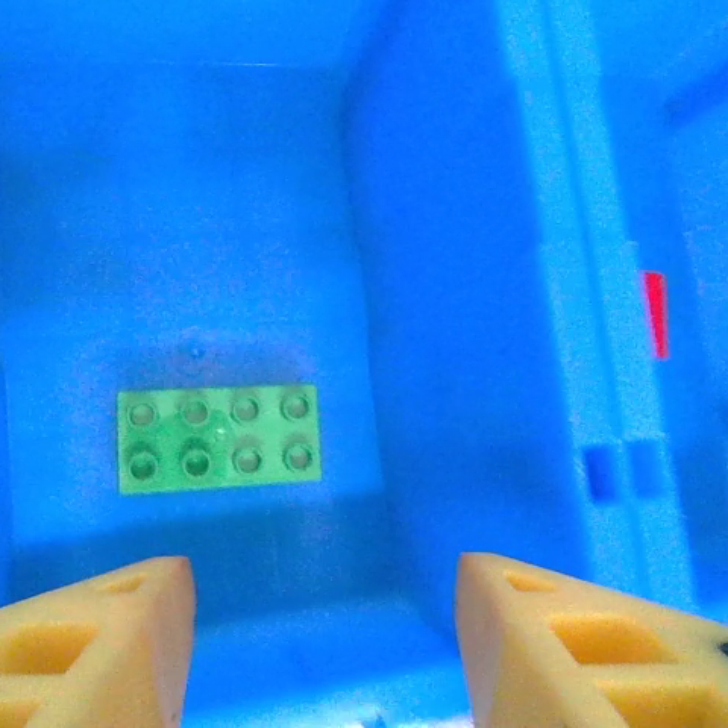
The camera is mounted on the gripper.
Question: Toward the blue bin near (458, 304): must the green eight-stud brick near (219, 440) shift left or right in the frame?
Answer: right

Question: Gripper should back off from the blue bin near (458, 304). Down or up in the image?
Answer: down

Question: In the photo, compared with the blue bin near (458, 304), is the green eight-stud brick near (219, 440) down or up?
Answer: down

